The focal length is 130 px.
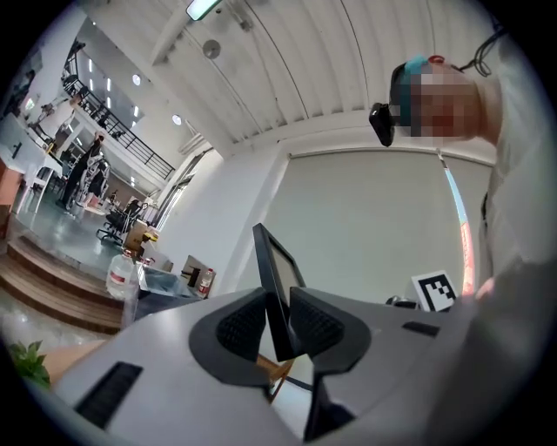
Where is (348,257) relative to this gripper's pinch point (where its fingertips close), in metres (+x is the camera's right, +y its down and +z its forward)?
(0.464, 0.178, 0.707)

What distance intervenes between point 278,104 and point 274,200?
4.197 feet

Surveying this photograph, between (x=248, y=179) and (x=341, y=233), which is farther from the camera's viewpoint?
(x=248, y=179)

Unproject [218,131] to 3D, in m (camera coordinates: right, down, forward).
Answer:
(-1.040, -1.577, 1.856)

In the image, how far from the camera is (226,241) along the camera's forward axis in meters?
1.14

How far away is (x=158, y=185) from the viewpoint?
4810mm

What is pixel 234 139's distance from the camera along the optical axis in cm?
208.1

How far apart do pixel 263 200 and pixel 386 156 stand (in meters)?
1.38

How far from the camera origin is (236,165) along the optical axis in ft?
6.20

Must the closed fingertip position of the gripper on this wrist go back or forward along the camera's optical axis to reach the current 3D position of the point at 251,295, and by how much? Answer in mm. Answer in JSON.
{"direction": "back", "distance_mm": 19}

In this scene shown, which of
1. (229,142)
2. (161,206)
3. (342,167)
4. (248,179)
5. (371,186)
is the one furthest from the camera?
(161,206)

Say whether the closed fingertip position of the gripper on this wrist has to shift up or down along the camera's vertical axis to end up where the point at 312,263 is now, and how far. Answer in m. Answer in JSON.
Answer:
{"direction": "down", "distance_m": 0.237}

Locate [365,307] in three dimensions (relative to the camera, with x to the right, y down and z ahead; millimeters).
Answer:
(52, 50, 62)

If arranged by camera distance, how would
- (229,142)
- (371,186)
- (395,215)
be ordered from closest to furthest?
(395,215)
(371,186)
(229,142)

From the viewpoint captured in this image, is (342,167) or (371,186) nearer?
(371,186)

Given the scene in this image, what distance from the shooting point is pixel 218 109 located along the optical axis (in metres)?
1.54

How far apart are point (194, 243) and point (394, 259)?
1.89 meters

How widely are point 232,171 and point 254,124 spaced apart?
806 mm

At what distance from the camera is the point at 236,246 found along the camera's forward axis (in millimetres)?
1080

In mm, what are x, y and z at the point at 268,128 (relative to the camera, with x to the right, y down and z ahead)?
(-159, -1434, 1730)

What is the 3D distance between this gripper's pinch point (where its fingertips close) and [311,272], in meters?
0.85

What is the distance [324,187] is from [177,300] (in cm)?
148.4

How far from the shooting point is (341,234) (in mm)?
916

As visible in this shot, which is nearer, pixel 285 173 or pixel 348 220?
pixel 348 220

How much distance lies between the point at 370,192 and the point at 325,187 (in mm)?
403

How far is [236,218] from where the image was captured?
1238mm

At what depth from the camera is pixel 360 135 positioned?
1.13 meters
